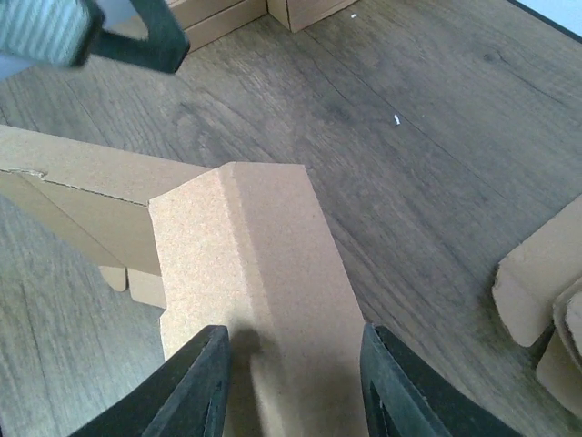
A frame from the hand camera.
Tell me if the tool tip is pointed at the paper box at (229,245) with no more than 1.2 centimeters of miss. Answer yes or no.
No
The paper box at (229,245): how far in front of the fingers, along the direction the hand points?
Roughly 22 millimeters ahead of the tips.
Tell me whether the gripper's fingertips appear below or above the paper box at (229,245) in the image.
In the image, the gripper's fingertips are below the paper box at (229,245).
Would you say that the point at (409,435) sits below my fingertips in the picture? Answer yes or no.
Yes.
